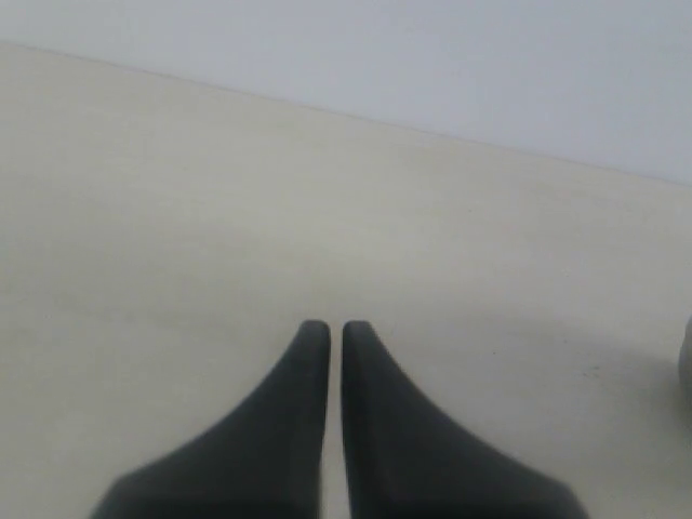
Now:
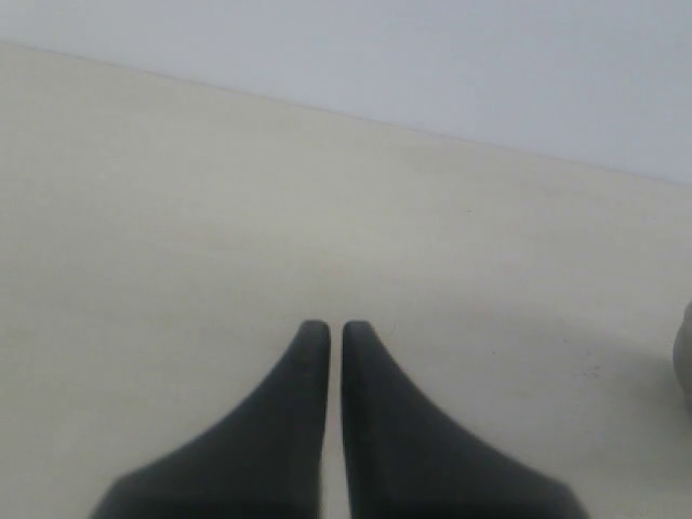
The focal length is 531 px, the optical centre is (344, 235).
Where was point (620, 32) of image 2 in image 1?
[621, 34]
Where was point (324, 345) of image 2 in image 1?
on the gripper
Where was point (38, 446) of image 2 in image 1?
[37, 444]
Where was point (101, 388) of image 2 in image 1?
[100, 387]
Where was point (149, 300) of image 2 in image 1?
[149, 299]
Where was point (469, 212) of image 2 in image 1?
[470, 213]
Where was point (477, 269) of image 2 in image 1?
[477, 270]
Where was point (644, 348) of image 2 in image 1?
[646, 350]
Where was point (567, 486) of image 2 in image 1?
[567, 487]
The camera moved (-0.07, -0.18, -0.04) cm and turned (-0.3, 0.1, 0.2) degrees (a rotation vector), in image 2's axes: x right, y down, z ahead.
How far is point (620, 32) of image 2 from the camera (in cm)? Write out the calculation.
Same point in image 1: (621, 34)
Lens distortion: small
Corrected for the turn = (621, 34) rotated by (0.3, -0.1, -0.2) degrees = (620, 30)
Parallax in y = 30 − 32 = -2 px, too small to triangulate
Depth ≈ 59.6 cm
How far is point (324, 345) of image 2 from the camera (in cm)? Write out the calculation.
Same point in image 1: it moves with the camera, so can't triangulate
Depth ≈ 10.5 cm
